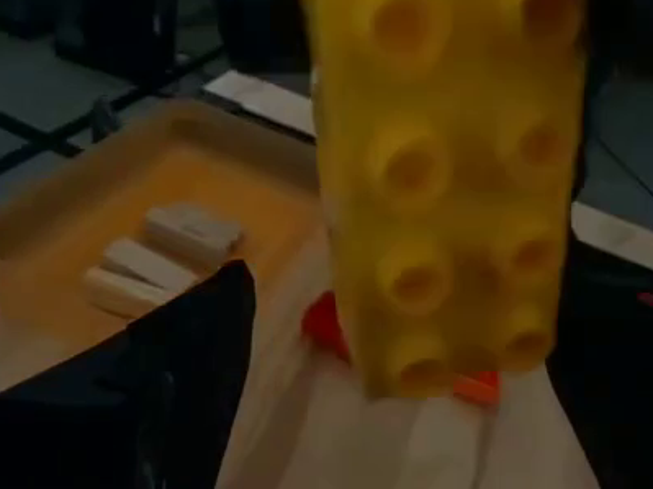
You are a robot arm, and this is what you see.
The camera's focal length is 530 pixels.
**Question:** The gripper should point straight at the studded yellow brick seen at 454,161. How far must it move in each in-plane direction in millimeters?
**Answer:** Right by 3mm, then up by 37mm.

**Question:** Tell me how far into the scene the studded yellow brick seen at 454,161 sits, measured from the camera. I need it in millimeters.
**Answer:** 68mm.

